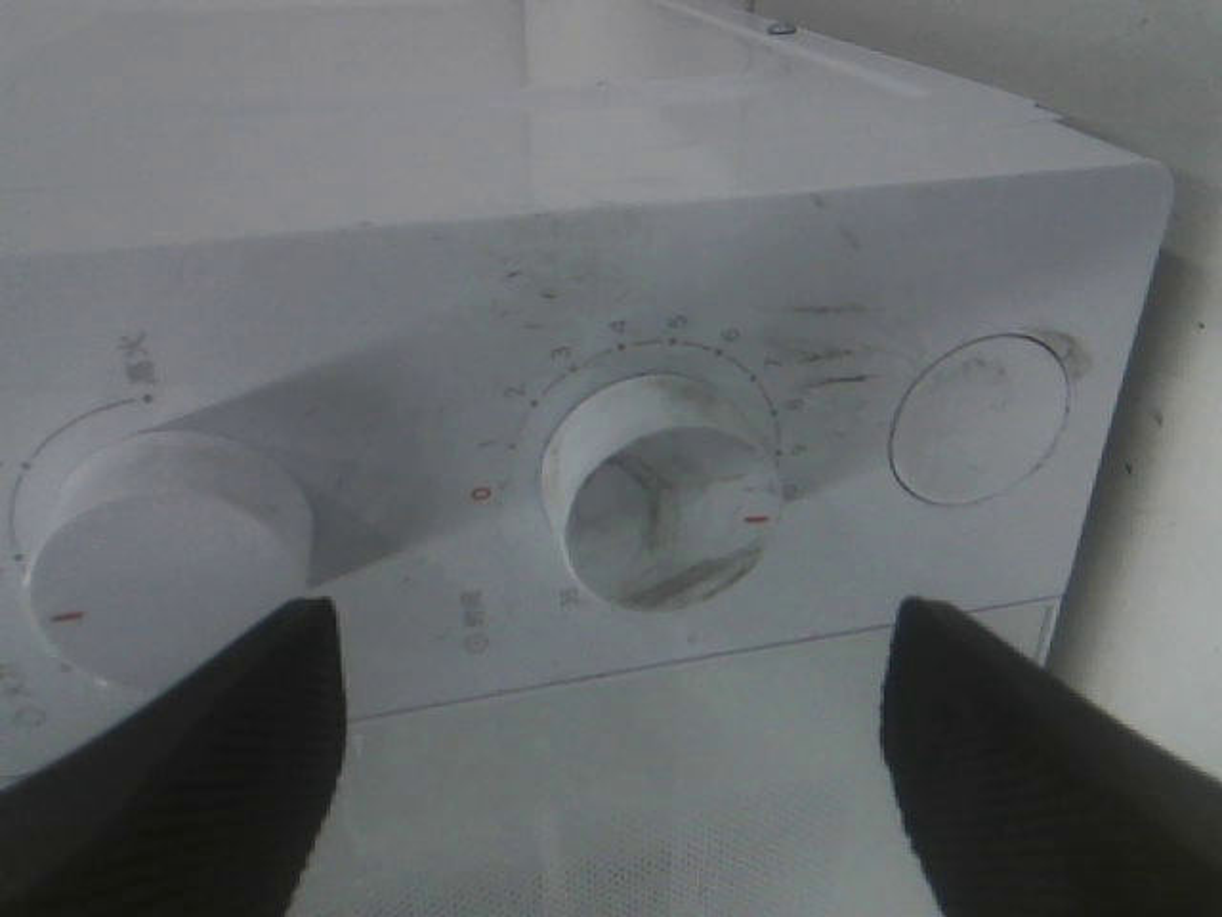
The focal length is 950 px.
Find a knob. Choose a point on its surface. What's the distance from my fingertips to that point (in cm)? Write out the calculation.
Where the fingertips would meet: at (612, 669), depth ~ 12.0 cm
Knob: at (659, 472), depth ~ 14.5 cm
Ahead = object depth - fingertip depth = 14.5 - 12.0 = 2.5 cm
Right of the fingertips ~ 0.7 cm
Down from the fingertips ~ -2.3 cm
Distance = sqrt(ahead**2 + right**2 + down**2) = sqrt(2.5**2 + 0.7**2 + (-2.3)**2) = 3.5 cm
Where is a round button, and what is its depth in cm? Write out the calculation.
Pixel: (982, 415)
Opposite edges: (893, 471), (1062, 370)
Apparent size = sqrt((1062 - 893)**2 + (471 - 370)**2) = 197 px
Physical size ~ 3.5 cm
Distance from the camera = focal length * physical size / apparent size = 950 * 3.5 / 197 = 16.9 cm
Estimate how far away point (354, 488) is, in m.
0.153
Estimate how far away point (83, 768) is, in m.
0.078
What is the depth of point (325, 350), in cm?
14.1
